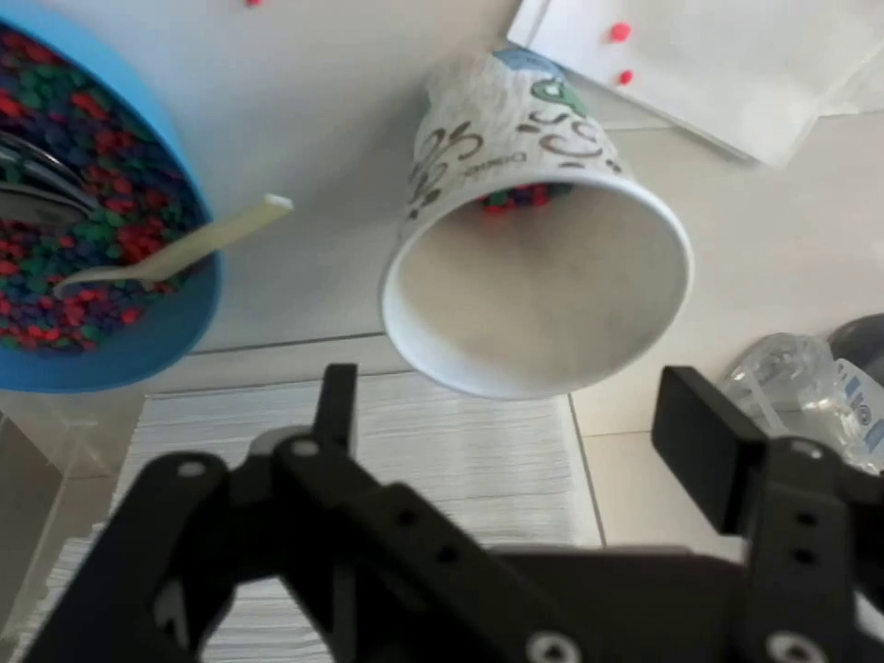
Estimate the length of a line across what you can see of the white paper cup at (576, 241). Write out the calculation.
True span ≈ 7.9 cm
Edges: (410, 202), (691, 268)
Span in pixels = √((691 - 410)² + (268 - 202)²) = 289 px
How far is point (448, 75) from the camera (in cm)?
23.9
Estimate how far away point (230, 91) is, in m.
0.269
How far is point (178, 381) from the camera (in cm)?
39.1
